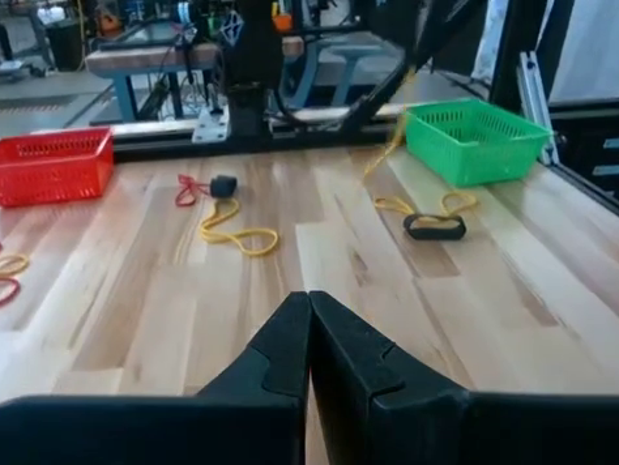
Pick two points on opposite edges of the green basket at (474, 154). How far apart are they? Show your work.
Real size: about 15.9 cm
Opposite edges: (406, 143), (546, 143)
Size in the image = 546 - 406 = 140 px
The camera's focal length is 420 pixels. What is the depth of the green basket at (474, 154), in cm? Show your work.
Distance from the camera = focal length * real size / size in the image = 420 * 15.9 / 140 = 47.7 cm
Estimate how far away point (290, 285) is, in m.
0.36
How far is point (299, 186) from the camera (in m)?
0.51
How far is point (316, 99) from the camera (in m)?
2.05
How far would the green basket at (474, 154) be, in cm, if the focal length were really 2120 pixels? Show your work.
Distance from the camera = focal length * real size / size in the image = 2120 * 15.9 / 140 = 240.8 cm
